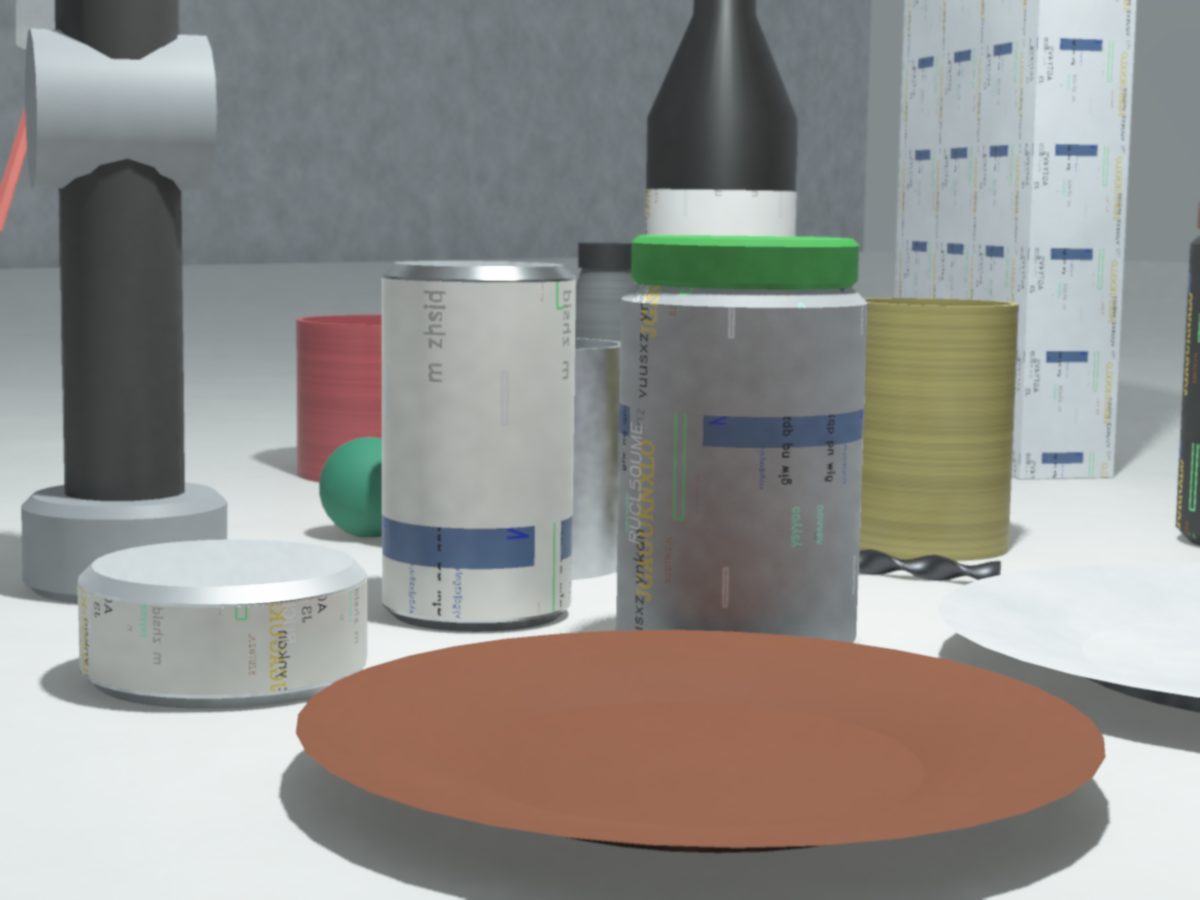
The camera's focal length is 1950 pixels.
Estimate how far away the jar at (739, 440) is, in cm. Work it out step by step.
Physical size ≈ 11.9 cm
Edge pixels: (733, 631), (746, 236)
Size in pixels = sqrt((746 - 733)^2 + (631 - 236)^2) = 395 px
Depth = focal length * physical size / size in pixels = 1950 * 11.9 / 395 = 58.7 cm
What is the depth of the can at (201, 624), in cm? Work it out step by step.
Physical size ≈ 8.3 cm
Edge pixels: (78, 624), (366, 624)
Size in pixels = 366 - 78 = 288 px
Depth = focal length * physical size / size in pixels = 1950 * 8.3 / 288 = 56.2 cm
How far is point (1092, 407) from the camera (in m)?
1.040
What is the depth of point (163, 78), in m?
0.678
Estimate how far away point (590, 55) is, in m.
4.967
